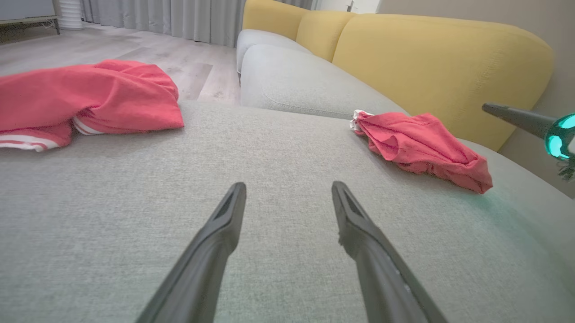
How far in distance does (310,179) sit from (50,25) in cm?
331.9

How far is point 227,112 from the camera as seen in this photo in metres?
0.347

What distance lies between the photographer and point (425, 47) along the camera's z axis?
795 mm

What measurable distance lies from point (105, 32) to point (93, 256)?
3438 mm

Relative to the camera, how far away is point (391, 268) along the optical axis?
0.207 feet

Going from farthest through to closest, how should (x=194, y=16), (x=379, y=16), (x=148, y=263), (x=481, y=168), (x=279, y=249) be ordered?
1. (x=194, y=16)
2. (x=379, y=16)
3. (x=481, y=168)
4. (x=279, y=249)
5. (x=148, y=263)

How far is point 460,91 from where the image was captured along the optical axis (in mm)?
663

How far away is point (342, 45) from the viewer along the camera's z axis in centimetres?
143.1

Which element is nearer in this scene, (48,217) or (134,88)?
(48,217)

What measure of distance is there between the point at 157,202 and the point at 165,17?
12.420 ft

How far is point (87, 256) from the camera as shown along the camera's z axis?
0.131m

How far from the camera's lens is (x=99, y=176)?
181 mm

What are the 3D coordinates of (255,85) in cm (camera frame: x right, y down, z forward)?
(-10.8, -28.5, 72.2)

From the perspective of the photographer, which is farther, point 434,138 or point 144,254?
point 434,138

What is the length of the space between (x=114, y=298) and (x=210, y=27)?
3.758 m

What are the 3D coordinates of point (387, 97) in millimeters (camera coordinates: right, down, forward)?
(438, -327, 956)

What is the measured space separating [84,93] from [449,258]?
367 millimetres

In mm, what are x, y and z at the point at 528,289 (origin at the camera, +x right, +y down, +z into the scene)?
(223, 109, 190)

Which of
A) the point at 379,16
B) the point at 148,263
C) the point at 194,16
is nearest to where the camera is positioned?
the point at 148,263

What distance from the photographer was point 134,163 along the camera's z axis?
20.1cm

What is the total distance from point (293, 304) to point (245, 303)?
0.030 m

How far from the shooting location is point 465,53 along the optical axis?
25.76 inches

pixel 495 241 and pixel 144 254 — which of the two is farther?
pixel 495 241
